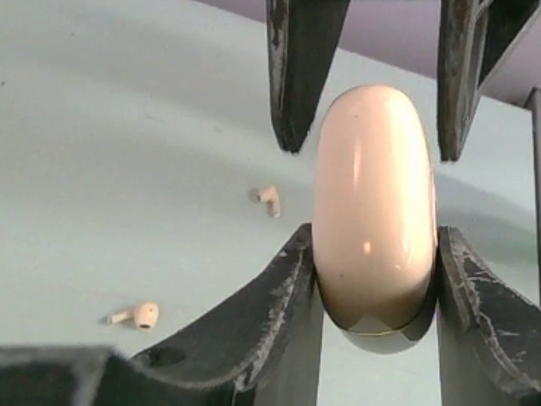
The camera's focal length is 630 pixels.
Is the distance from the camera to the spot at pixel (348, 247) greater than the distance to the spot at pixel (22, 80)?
no
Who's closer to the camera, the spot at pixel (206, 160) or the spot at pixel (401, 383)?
the spot at pixel (401, 383)
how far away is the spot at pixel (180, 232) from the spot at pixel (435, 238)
41.4 centimeters
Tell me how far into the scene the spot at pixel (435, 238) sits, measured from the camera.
11.8 centimeters
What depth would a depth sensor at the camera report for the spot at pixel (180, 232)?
51.9 centimeters
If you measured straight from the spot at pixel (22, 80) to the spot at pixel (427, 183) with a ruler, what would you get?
58.3 centimeters
